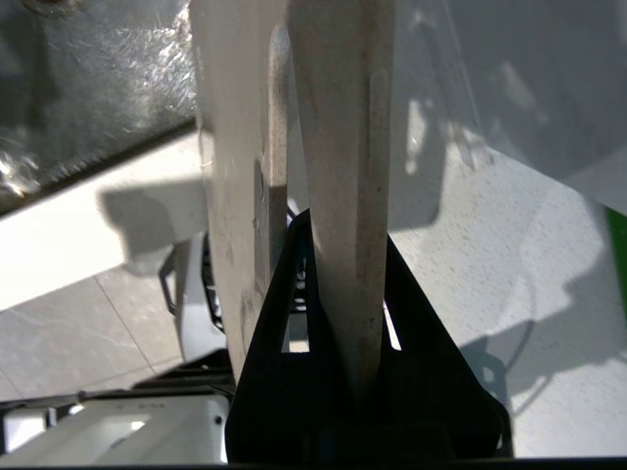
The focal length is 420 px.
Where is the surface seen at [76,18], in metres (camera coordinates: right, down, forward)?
(-0.343, -0.314, 0.589)

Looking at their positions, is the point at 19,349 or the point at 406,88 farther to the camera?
the point at 19,349

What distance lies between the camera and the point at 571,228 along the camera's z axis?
430mm

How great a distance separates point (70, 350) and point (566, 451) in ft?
5.079

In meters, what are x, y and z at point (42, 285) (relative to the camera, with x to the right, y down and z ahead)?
(-0.324, 0.061, 0.486)

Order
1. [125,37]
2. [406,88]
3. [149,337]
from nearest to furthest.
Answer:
1. [406,88]
2. [125,37]
3. [149,337]

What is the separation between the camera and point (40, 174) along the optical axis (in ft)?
2.183

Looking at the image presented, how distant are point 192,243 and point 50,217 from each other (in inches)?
6.38

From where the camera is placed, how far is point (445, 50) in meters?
0.387

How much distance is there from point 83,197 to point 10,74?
351 mm

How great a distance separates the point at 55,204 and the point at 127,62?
0.269 metres

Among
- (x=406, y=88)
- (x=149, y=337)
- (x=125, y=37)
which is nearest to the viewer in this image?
(x=406, y=88)

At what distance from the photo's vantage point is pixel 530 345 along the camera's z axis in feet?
1.479

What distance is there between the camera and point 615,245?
1.392ft

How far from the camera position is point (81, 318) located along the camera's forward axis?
4.744 feet

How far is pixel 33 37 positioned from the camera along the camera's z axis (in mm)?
603

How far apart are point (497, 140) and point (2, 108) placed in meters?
0.709

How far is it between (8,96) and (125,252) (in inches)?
15.35

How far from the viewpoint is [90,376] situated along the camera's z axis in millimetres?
1497

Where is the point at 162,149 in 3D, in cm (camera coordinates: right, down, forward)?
(-15.5, -8.8, 42.5)

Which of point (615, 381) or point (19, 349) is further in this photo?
point (19, 349)

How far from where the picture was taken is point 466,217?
43.6 cm
